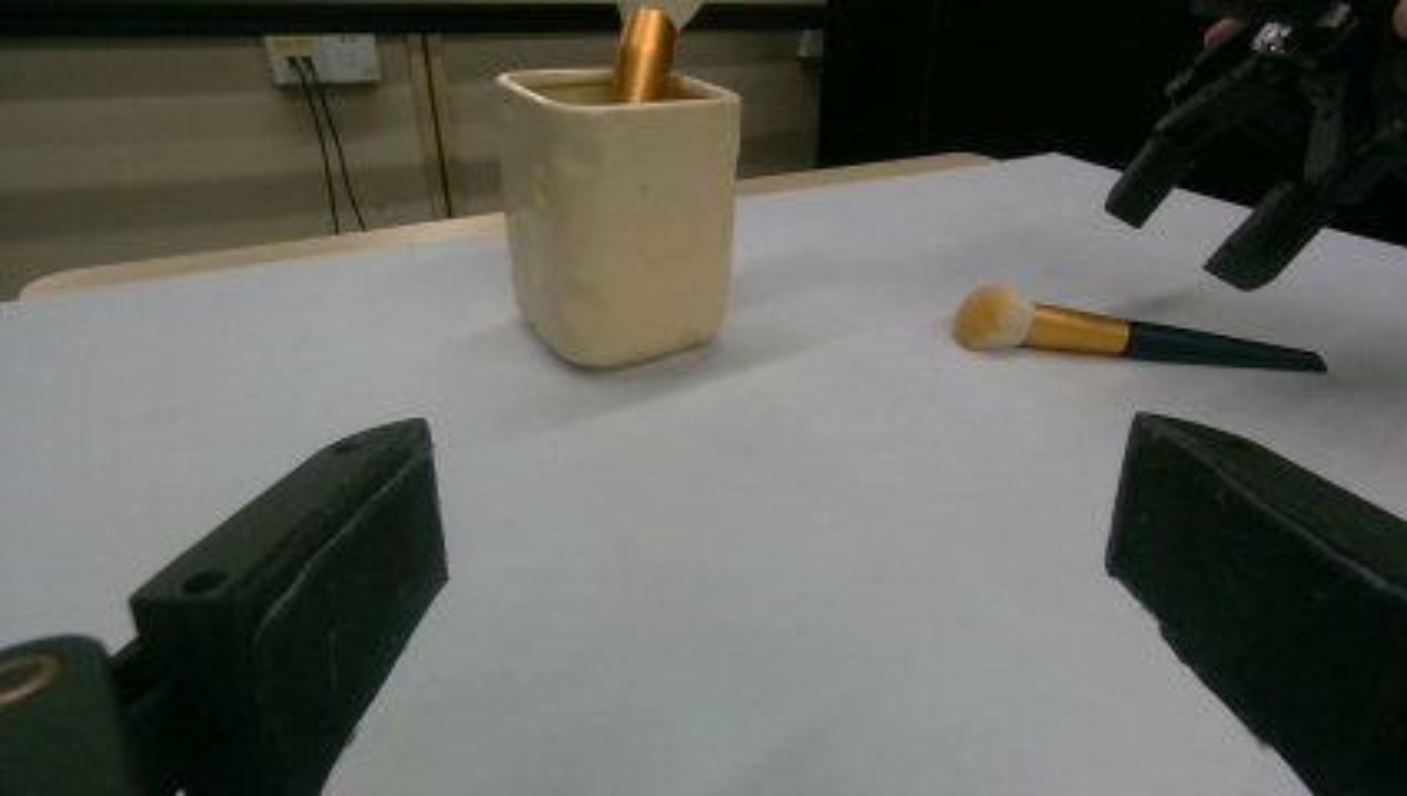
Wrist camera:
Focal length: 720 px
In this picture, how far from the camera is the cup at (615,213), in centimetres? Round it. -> 27 centimetres.
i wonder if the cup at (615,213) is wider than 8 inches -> No.
